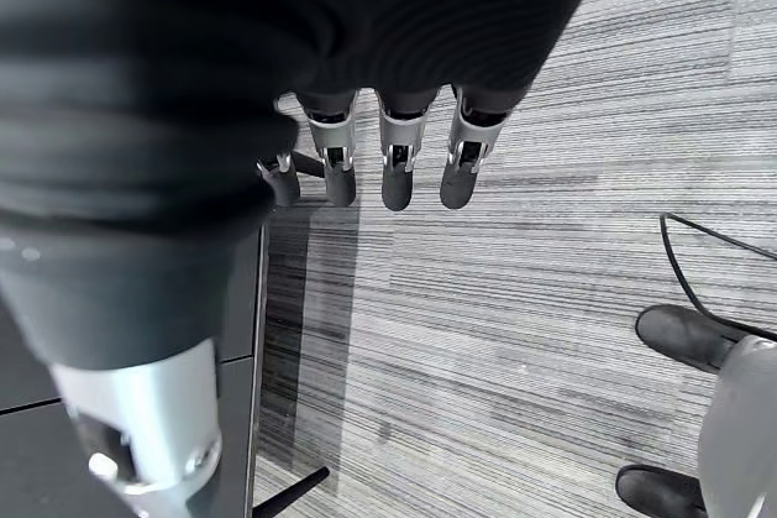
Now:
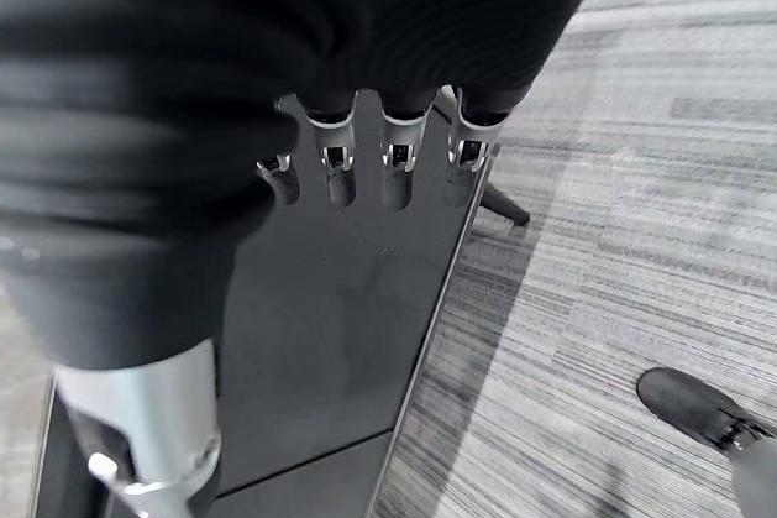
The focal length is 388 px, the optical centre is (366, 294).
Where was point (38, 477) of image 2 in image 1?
out of view
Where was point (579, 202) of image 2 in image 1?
hidden
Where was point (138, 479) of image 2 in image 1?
on the gripper
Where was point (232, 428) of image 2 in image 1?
hidden
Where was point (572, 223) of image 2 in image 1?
hidden
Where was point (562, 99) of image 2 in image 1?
hidden
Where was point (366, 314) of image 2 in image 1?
hidden
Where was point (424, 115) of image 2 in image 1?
on the gripper
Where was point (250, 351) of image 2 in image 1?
hidden
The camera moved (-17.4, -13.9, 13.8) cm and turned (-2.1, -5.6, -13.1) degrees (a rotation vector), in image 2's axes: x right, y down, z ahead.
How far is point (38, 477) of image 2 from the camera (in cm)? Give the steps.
In image 1: out of view, so can't triangulate
Depth: about 23.6 cm
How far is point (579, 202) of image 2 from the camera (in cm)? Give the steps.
In image 1: hidden, so can't triangulate
Depth: about 63.2 cm
